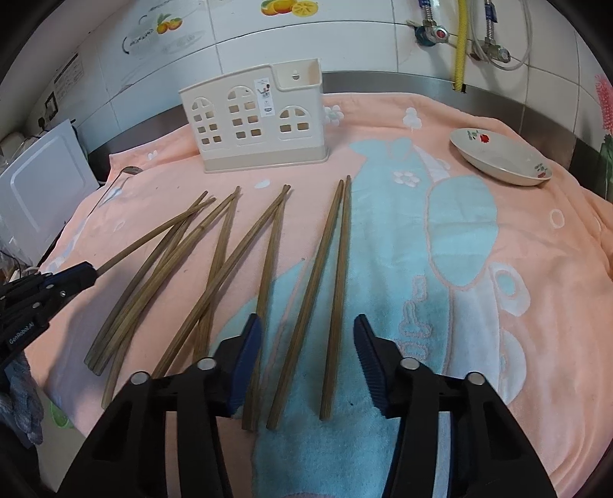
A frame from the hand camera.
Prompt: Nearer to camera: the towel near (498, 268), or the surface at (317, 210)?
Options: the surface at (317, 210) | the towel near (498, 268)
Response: the towel near (498, 268)

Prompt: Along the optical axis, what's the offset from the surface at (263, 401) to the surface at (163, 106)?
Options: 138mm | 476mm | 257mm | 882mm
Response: 257mm

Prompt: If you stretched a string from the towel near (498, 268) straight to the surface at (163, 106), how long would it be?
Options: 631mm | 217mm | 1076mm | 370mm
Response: 631mm

